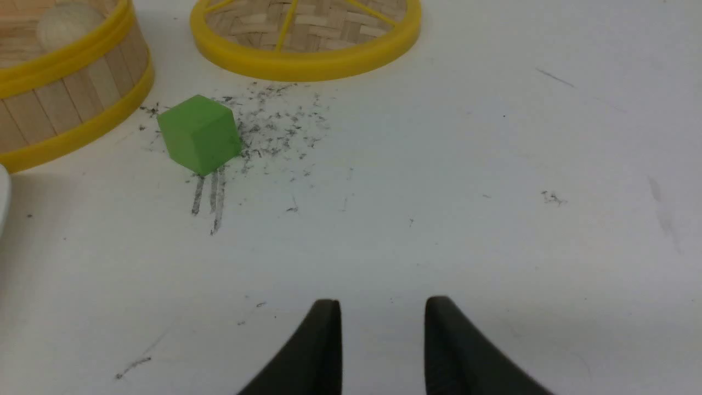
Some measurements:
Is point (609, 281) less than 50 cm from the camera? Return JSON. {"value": true}
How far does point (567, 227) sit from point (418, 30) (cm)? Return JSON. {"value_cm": 24.9}
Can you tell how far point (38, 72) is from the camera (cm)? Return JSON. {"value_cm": 31.1}
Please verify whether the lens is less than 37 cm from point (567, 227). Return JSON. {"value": true}
